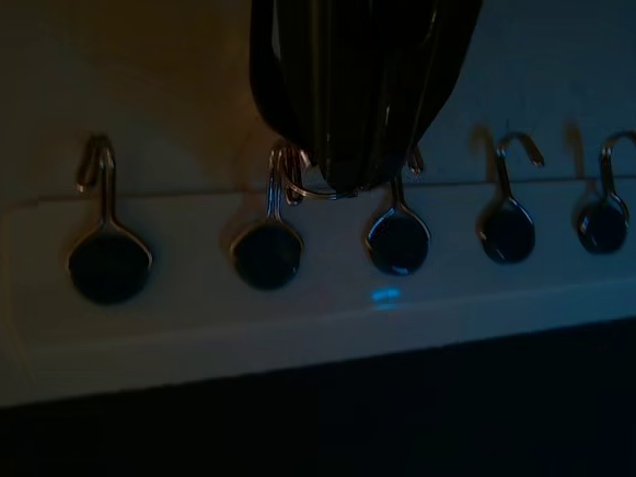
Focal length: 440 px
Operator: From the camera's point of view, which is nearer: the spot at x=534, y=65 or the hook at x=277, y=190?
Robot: the hook at x=277, y=190
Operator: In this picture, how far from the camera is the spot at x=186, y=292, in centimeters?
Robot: 12 centimeters
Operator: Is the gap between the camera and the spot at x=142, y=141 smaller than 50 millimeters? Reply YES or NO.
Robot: NO
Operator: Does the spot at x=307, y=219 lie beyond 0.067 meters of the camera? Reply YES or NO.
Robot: YES
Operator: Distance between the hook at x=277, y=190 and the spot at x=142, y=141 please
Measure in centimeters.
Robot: 4 centimeters
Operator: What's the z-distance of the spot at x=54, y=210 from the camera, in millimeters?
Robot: 112 millimeters
